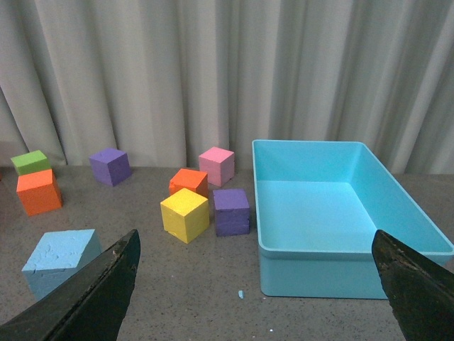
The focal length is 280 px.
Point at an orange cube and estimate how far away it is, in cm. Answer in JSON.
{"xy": [38, 191], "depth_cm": 54.1}
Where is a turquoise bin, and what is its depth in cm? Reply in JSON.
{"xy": [325, 195], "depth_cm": 61.1}
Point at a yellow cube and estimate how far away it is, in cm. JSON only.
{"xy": [185, 211], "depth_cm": 46.5}
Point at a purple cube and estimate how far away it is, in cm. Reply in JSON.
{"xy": [111, 168], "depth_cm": 63.0}
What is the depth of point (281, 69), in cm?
62.8
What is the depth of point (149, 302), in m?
0.390
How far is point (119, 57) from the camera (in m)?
0.614
